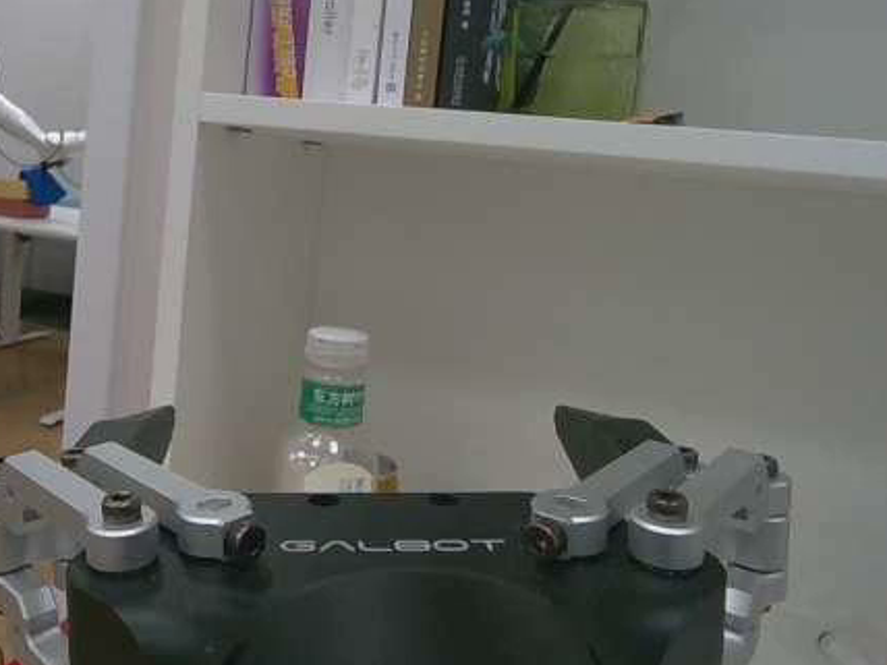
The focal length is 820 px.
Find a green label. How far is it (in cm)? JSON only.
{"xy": [328, 405], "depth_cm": 49.4}
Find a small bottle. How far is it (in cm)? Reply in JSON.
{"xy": [328, 460], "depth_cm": 49.2}
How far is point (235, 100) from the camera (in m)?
0.50
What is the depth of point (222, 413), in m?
0.57
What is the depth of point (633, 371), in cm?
64.0
